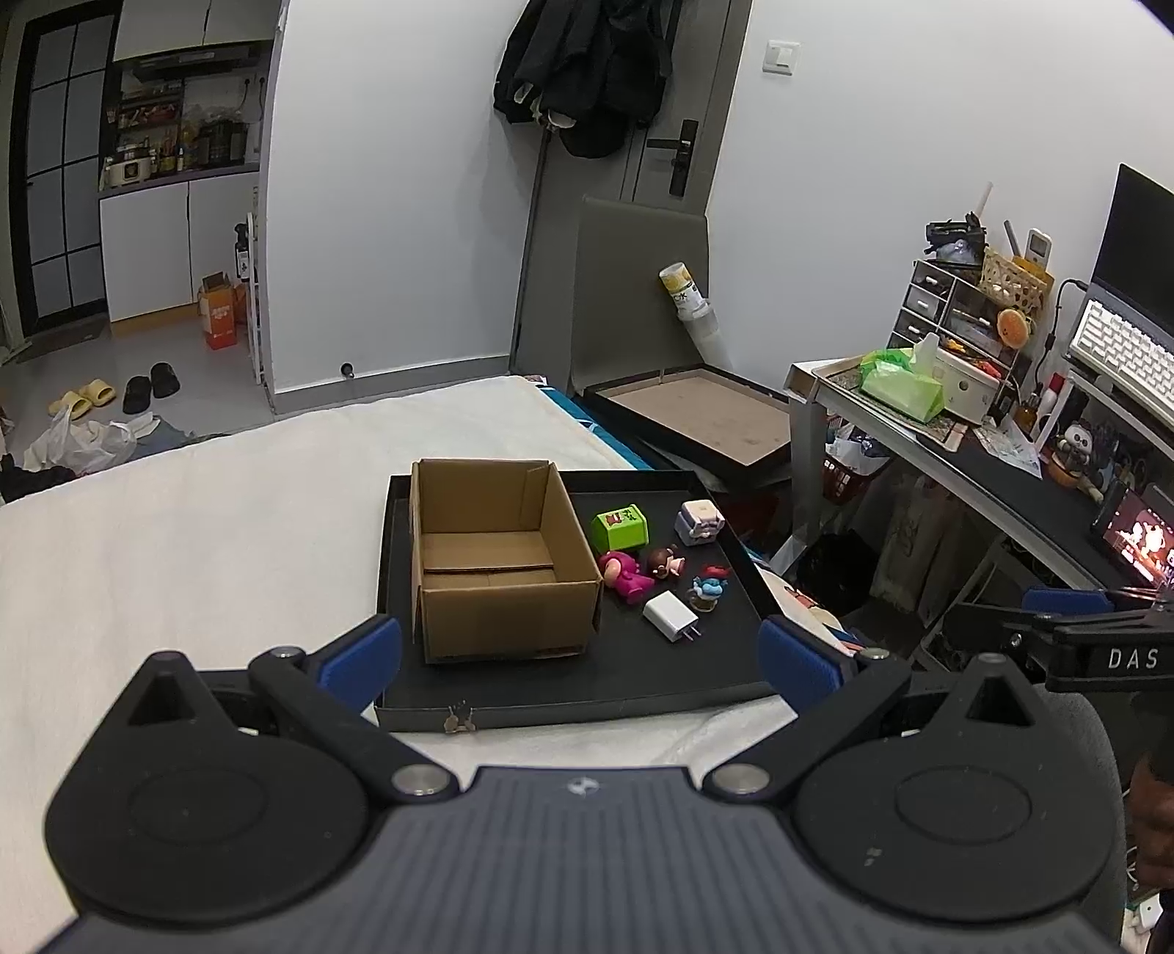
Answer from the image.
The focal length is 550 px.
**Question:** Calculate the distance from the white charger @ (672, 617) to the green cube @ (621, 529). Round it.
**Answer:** 12cm

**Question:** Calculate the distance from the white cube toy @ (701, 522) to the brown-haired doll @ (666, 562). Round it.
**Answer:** 8cm

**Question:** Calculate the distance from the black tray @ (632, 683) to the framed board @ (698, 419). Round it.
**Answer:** 65cm

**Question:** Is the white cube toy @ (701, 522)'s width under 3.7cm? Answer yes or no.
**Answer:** No

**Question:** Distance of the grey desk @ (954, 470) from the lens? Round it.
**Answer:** 50cm

